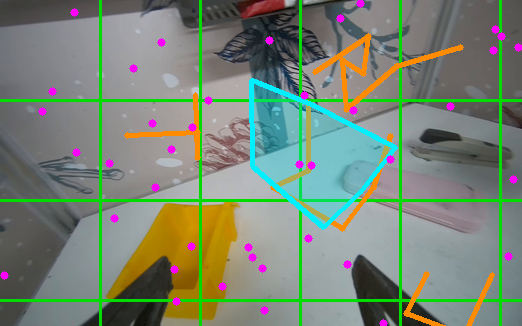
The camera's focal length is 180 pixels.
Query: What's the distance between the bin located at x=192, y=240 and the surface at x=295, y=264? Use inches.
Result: 7.7 inches or so.
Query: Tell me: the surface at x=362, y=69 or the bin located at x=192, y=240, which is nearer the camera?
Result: Going with the bin located at x=192, y=240.
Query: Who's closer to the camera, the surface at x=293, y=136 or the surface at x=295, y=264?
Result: The surface at x=295, y=264 is in front.
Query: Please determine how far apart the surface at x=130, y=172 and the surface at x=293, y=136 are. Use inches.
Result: ~19.3 inches
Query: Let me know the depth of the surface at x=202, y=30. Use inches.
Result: Estimated at 16.5 inches.
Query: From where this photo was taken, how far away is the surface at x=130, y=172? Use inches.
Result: About 19.2 inches.
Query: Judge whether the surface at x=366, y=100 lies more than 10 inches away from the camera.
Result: yes
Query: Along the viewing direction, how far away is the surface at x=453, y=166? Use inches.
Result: 15.8 inches from the camera.
